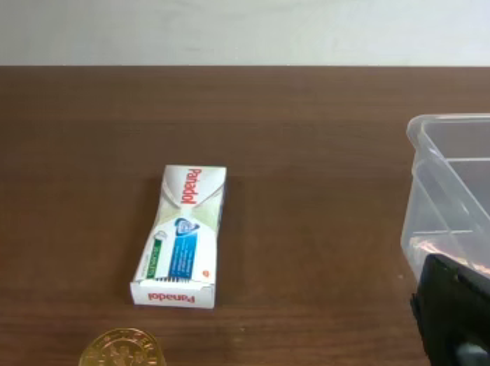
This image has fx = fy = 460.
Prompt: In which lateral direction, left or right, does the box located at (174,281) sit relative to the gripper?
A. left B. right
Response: A. left

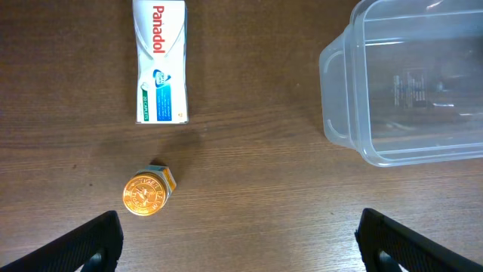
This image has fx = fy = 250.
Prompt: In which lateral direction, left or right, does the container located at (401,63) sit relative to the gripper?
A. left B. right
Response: B. right

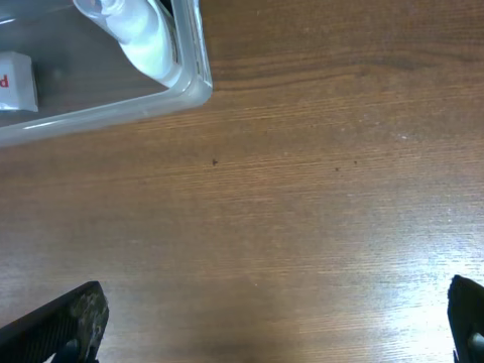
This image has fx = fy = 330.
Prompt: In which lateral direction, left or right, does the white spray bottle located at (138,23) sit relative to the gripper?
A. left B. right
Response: A. left

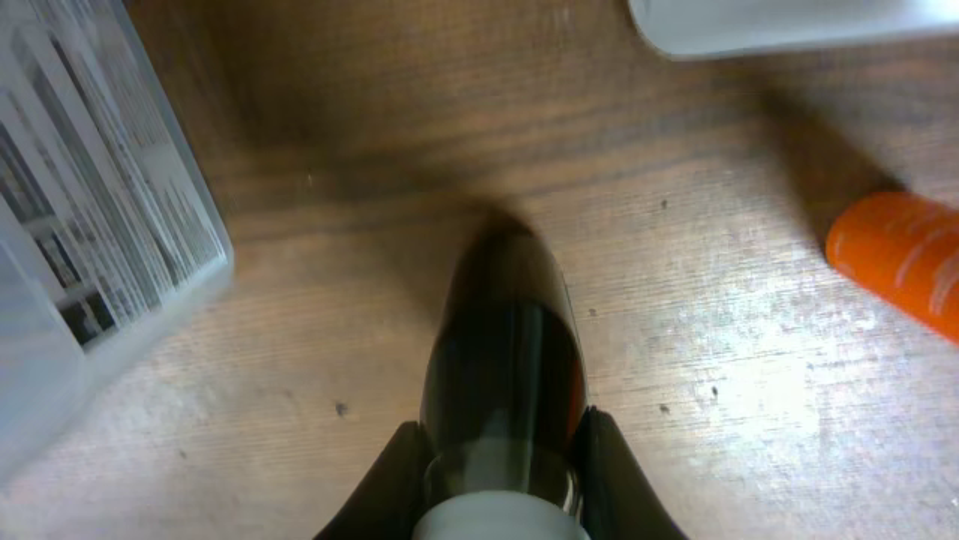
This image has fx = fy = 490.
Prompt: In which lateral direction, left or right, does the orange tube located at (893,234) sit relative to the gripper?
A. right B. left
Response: A. right

